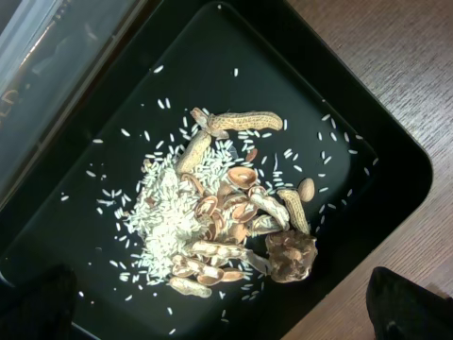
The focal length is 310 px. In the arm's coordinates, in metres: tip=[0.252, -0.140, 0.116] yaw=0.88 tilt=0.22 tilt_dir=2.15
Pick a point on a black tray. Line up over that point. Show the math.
Black tray: at (200, 38)
Spot straight below the gripper: (209, 182)
Offset right in the image ≈ -0.005 m
Offset up in the image ≈ 0.093 m
Image right, in the arm's axes = (cos(yaw), sin(yaw)) = (cos(0.88), sin(0.88)) = (0.637, 0.771)
Image up, in the arm's axes = (-sin(yaw), cos(yaw)) = (-0.771, 0.637)
Move = offset right × image right + offset up × image up = -0.005 × (0.637, 0.771) + 0.093 × (-0.771, 0.637) = (-0.075, 0.055) m
New position = tip + move = (0.252, -0.140) + (-0.075, 0.055) = (0.177, -0.085) m
Distance to move = √((-0.075)² + 0.055²) = 0.093 m
Already lined up (within 0.02 m)? 0.093 ≥ 0.02, so no
